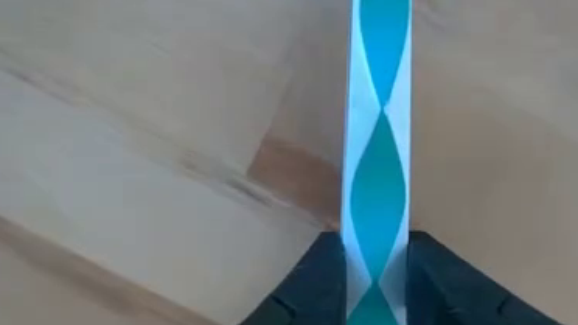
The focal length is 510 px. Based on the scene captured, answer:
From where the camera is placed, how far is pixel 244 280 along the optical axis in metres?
0.133

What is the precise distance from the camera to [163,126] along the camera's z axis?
0.121 meters

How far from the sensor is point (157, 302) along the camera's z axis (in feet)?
0.466

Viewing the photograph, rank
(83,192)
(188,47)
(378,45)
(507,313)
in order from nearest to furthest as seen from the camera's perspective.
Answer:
(507,313), (378,45), (188,47), (83,192)

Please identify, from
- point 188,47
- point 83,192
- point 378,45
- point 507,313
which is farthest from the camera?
point 83,192

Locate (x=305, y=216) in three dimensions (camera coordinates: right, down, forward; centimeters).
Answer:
(0.4, 1.3, 12.2)

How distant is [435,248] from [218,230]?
0.191 feet

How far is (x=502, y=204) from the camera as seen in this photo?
0.111 m

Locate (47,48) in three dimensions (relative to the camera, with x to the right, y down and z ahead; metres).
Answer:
(-0.055, -0.026, 0.120)

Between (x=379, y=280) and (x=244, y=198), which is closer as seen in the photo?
(x=379, y=280)

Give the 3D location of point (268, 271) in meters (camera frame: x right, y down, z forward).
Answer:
(-0.005, 0.028, 0.131)

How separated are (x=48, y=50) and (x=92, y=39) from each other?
12mm

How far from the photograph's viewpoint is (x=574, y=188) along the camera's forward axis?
0.106 metres

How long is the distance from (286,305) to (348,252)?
27 mm

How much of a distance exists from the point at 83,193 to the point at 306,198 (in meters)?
0.058

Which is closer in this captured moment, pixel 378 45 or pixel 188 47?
pixel 378 45

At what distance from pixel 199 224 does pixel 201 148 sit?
0.021 meters

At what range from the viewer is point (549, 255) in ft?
0.371

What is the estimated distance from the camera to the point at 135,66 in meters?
0.117

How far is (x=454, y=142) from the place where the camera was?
10.8cm

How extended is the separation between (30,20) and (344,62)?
0.236ft

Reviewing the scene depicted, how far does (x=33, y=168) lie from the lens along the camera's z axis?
0.134 meters
